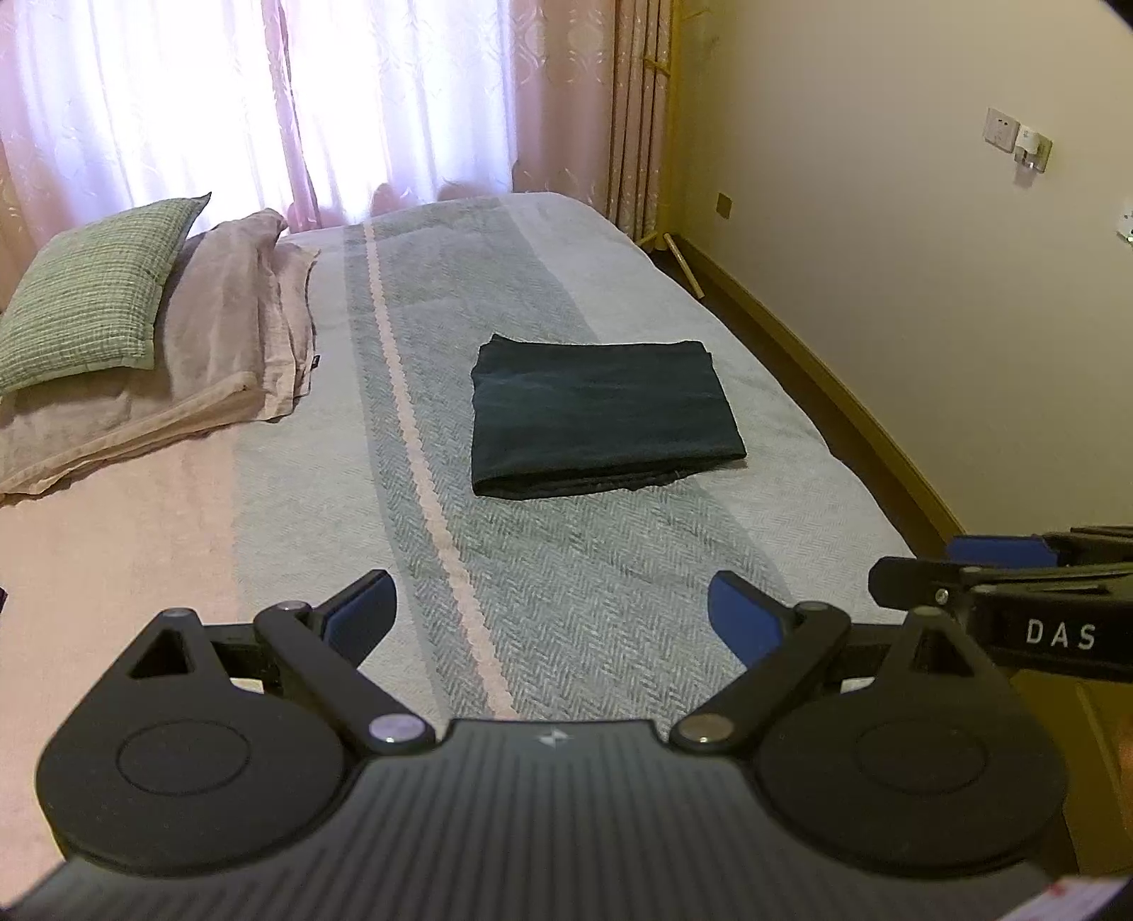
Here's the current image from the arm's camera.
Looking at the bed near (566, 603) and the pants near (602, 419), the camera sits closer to the bed.
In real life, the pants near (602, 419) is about 34.1 centimetres long.
